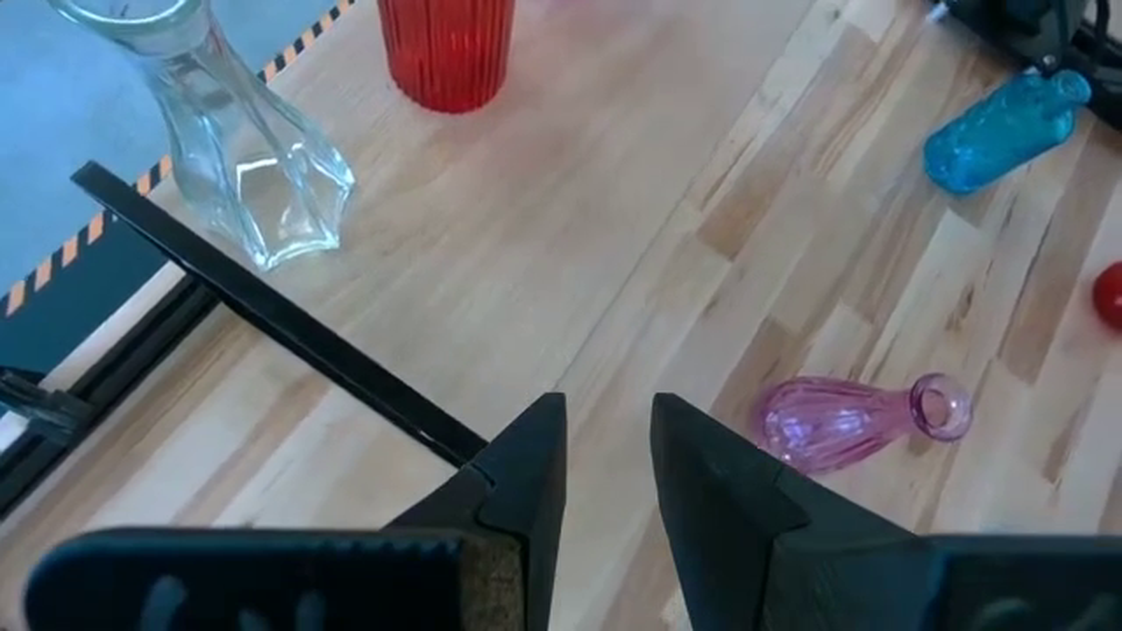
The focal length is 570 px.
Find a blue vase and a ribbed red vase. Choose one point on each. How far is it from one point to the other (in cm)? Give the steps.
Blue vase: pixel (1019, 121), depth ~ 43.3 cm
Ribbed red vase: pixel (446, 35), depth ~ 24.0 cm
Difference in the image plane ~ 40.2 cm
Depth difference = 43.3 - 24.0 = 19.3 cm
Total distance = sqrt(difference in the image plane**2 + depth difference**2) = sqrt(40.2**2 + 19.3**2) = 44.6 cm
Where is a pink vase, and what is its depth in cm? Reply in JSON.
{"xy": [828, 421], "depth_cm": 35.6}
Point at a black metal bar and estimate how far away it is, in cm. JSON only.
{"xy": [255, 300], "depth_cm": 21.5}
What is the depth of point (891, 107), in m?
0.52
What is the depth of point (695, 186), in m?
0.47
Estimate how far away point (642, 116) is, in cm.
30.0
